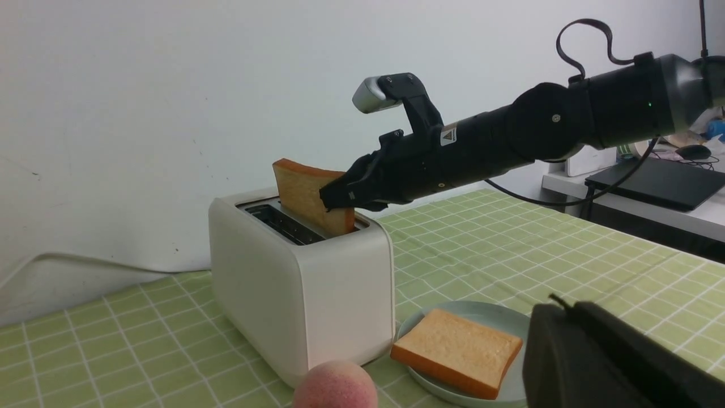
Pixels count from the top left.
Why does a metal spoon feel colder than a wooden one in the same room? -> Metal conducts heat away from your hand faster than wood does.
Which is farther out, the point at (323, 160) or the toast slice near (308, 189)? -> the point at (323, 160)
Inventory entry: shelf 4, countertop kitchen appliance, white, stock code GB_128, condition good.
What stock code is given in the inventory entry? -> The stock code is GB_128.
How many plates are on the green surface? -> One plate
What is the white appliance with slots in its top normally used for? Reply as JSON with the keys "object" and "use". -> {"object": "toaster", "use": "toasting slices of bread"}
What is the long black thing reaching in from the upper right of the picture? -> It is a robot arm with a gripper on its end.
